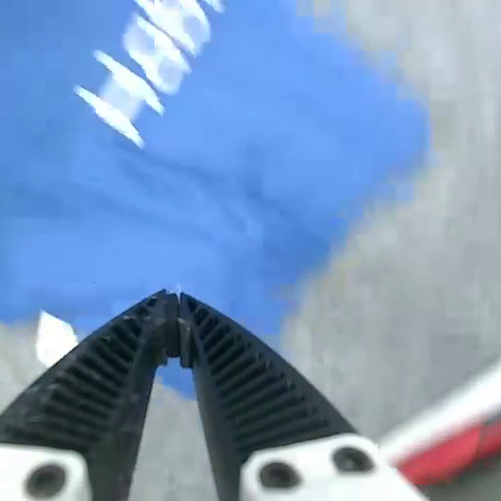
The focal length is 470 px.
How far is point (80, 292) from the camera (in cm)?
21.6
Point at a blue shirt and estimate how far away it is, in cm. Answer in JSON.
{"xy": [89, 177], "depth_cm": 19.9}
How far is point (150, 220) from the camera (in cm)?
20.6
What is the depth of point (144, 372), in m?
0.107
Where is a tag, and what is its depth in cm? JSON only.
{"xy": [54, 336], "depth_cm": 22.4}
